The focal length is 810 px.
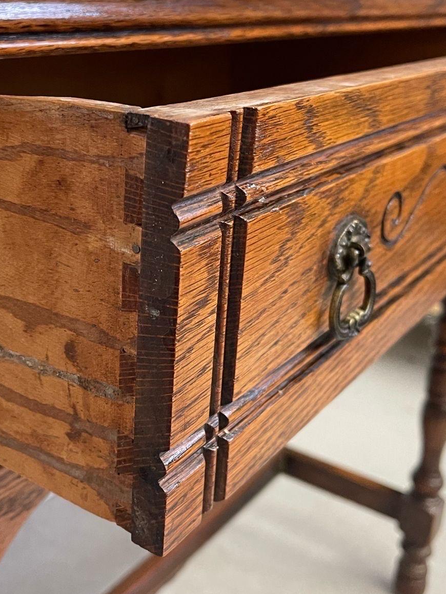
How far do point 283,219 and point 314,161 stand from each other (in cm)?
4

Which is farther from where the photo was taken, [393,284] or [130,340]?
[393,284]

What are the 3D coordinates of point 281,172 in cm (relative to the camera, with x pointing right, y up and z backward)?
(3, 6, -36)

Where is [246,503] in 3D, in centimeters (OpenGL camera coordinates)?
(4, -34, -139)

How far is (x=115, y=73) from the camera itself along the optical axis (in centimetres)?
80

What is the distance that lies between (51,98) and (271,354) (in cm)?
17

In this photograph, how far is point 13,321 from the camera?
37 centimetres

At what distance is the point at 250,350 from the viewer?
1.26 ft

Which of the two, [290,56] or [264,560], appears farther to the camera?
[264,560]

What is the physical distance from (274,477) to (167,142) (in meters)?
1.22

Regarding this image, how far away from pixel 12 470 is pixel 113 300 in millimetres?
134

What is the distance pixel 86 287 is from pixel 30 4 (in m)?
0.17

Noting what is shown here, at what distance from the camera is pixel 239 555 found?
131cm

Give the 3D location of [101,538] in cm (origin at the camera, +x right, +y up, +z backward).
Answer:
(-19, -37, -126)

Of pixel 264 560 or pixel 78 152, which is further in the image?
pixel 264 560

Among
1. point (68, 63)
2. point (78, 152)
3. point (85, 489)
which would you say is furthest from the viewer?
point (68, 63)

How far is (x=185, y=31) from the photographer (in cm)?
52

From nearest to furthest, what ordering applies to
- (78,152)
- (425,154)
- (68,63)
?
(78,152) < (425,154) < (68,63)

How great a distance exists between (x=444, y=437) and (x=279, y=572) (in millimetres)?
332

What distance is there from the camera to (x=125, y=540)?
1.28 meters

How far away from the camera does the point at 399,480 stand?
153cm

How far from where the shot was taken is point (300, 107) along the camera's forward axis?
358 mm

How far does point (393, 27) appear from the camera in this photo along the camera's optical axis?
2.53 feet
